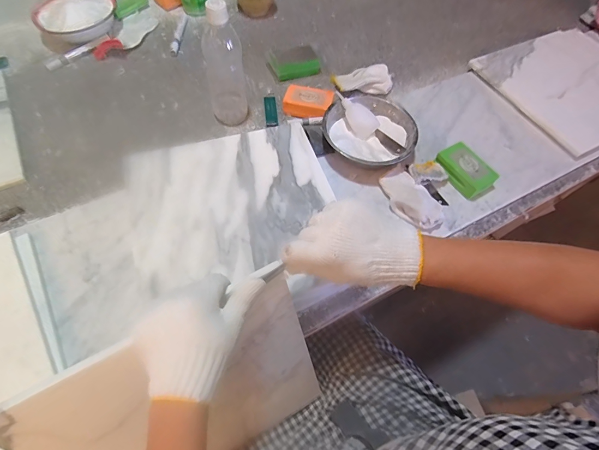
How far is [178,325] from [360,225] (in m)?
0.190

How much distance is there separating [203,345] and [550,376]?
4.227 ft

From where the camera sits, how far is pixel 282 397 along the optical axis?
0.489 m

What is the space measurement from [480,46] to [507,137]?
1.093ft

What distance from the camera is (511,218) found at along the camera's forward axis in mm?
582

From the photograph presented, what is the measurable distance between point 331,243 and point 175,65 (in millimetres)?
609

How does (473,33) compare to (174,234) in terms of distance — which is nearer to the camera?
(174,234)

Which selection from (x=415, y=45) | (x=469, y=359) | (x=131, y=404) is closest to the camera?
(x=131, y=404)

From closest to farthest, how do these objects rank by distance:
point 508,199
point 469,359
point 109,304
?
1. point 109,304
2. point 508,199
3. point 469,359

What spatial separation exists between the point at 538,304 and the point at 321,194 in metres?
0.311

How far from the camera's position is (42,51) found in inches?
27.90

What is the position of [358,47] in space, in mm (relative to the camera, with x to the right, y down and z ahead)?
(140, -420, 788)

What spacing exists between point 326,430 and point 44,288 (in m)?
0.433

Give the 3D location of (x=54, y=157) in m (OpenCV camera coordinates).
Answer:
(-0.425, -0.117, 0.577)

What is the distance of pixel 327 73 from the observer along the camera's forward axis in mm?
734

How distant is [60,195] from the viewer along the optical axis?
53.7 cm

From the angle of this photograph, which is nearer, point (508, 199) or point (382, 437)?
point (382, 437)

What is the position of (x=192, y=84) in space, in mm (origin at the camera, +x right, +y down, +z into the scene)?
(-218, -285, 678)

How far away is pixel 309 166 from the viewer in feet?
1.802

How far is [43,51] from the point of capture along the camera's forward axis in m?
0.709

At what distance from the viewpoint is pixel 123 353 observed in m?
0.337

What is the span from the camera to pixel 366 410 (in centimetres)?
46.1

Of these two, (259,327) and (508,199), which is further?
(508,199)
